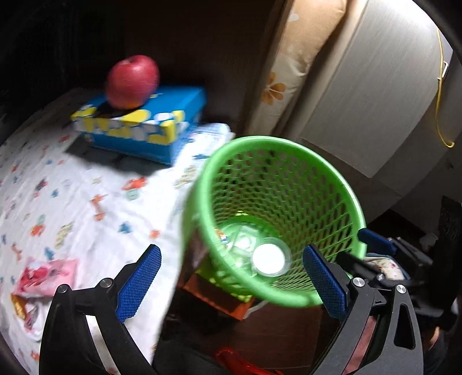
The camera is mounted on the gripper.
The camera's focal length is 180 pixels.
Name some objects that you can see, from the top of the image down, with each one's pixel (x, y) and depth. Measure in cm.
red apple: [131, 82]; 17.7 cm
blue cardboard box: [158, 130]; 21.0 cm
green plastic basket: [282, 187]; 37.1 cm
clear plastic container: [243, 242]; 42.1 cm

